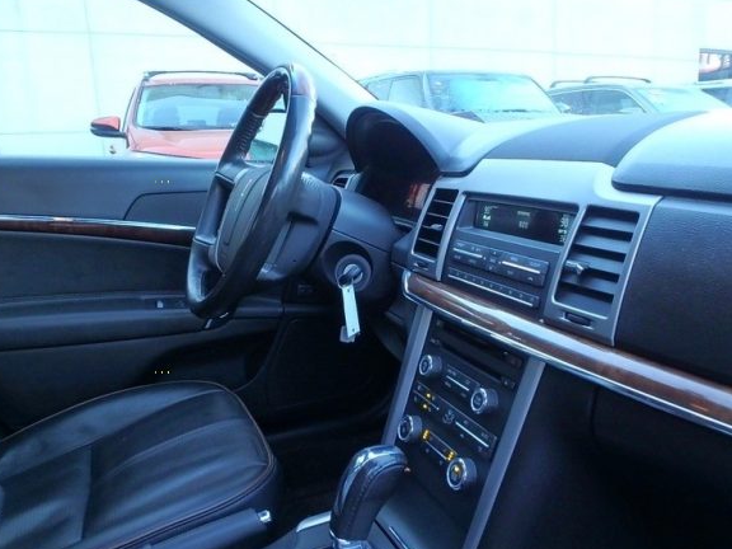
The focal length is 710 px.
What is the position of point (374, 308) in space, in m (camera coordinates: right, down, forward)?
(0.02, 0.08, 1.75)

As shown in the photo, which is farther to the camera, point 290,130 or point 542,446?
point 290,130

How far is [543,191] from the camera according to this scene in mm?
1189

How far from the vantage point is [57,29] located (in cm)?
383

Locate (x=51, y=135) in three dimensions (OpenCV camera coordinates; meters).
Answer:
(-1.24, -0.55, 2.91)

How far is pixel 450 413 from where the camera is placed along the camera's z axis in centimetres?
130

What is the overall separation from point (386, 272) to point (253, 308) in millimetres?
478

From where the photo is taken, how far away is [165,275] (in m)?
2.03

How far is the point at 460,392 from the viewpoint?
1278mm

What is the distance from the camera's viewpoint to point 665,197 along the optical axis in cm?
96

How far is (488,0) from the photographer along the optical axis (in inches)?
175

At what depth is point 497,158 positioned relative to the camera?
1.39 metres

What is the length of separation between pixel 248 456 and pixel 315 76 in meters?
1.02

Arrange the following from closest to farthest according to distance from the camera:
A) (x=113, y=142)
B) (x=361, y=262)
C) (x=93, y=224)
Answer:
(x=361, y=262) → (x=93, y=224) → (x=113, y=142)

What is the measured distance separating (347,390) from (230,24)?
1.05 m

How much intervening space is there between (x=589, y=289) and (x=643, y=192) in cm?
16

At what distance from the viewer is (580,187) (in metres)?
1.11

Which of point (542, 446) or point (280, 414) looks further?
point (280, 414)

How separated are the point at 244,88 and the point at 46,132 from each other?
1203 mm

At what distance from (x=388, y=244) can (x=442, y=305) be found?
363 millimetres

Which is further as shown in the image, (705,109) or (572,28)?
(572,28)

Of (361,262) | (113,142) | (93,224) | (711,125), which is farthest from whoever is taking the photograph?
(113,142)

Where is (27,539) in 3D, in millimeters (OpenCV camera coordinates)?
(-591, 465, 1257)
